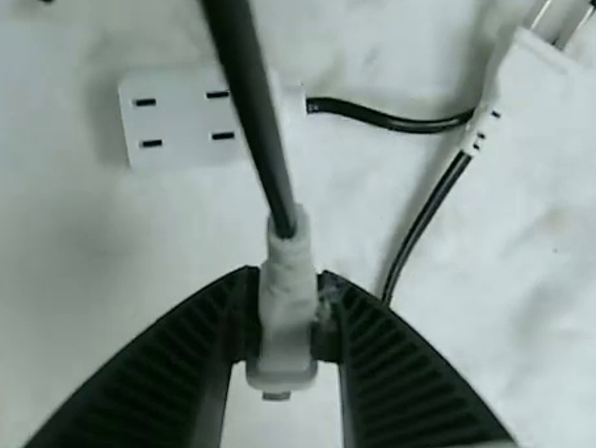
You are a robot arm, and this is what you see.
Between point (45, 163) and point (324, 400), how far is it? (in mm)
125 mm.

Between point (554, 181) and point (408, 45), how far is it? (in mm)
65 mm.

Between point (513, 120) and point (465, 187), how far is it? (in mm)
26 mm.

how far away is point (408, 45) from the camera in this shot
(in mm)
185 mm.

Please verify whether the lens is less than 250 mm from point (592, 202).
Yep.

